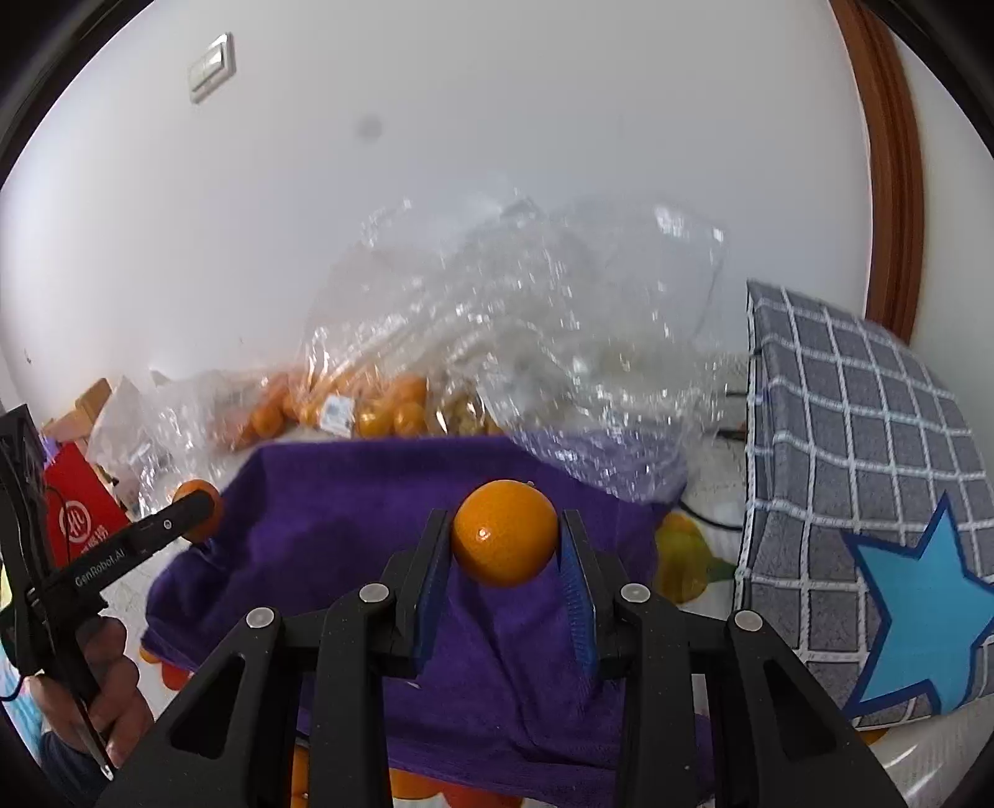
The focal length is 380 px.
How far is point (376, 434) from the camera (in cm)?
33.6
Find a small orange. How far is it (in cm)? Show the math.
Location: (505, 528)
Edge pixels: (452, 533), (557, 533)
Apparent size = 557 - 452 = 105 px
True size ~ 3.1 cm
Distance from the camera = focal length * true size / apparent size = 380 * 3.1 / 105 = 11.2 cm
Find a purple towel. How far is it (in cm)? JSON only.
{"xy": [502, 711], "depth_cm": 14.3}
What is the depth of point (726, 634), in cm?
6.2
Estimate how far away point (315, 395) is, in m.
0.389
